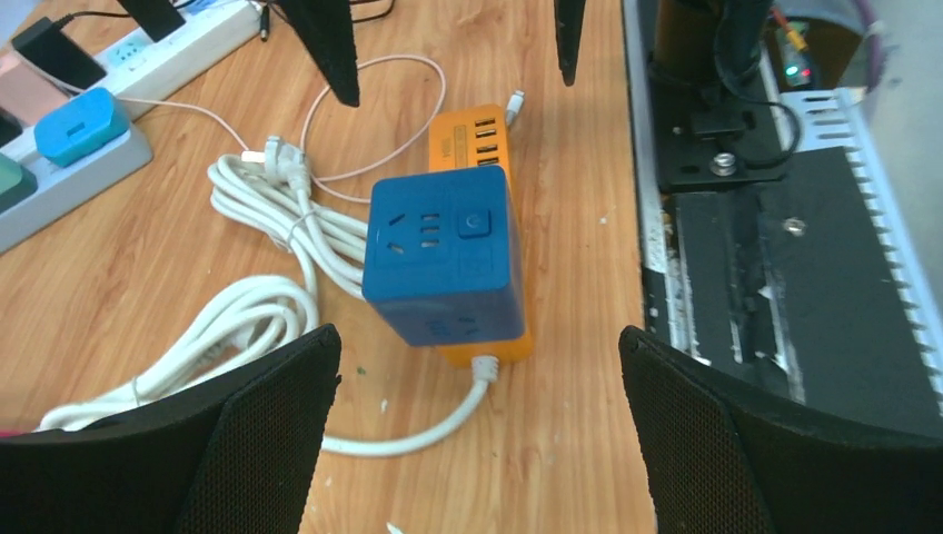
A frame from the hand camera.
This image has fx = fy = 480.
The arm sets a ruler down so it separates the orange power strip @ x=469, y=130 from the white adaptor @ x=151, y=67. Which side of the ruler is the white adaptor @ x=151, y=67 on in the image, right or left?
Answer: left
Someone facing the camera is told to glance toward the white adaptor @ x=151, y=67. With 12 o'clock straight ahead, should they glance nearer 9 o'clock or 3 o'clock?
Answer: 3 o'clock
